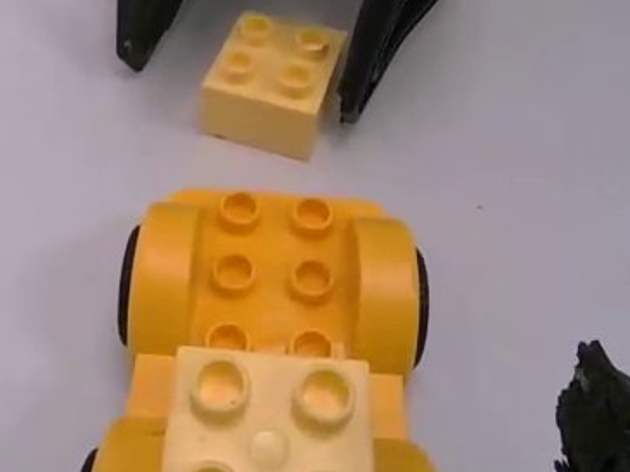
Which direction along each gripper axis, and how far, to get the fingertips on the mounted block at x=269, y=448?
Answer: Right 6mm, then down 11mm, then forward 1mm
